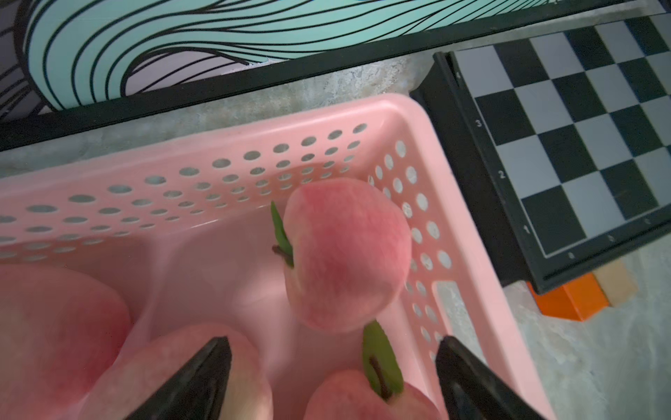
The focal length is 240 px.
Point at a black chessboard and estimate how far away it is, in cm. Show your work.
Position in the image: (562, 99)
Edges: (552, 33), (595, 266)
Apparent size = √((595 - 552)² + (266 - 33)²) = 237 px
Actual size ≈ 18.7 cm
Depth = focal length · actual size / apparent size = 240 · 18.7 / 237 = 18.9 cm
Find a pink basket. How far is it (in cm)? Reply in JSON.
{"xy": [152, 217], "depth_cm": 14.3}
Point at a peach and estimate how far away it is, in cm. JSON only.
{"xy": [64, 315], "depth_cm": 11.1}
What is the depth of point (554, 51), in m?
0.202
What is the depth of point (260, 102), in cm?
21.0
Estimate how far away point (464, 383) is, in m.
0.077
